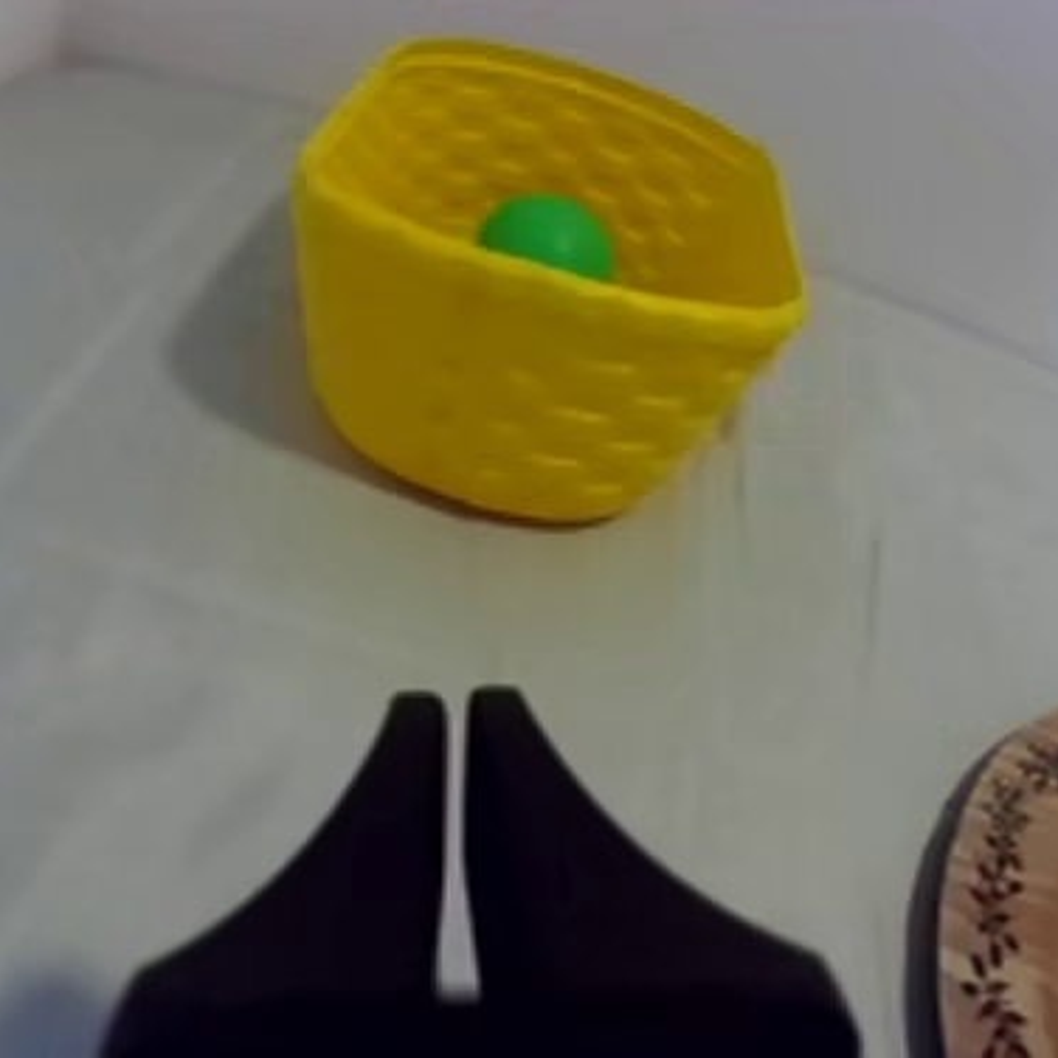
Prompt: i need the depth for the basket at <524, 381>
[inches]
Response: about 14.7 in

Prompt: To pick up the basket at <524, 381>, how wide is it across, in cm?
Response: about 17.4 cm

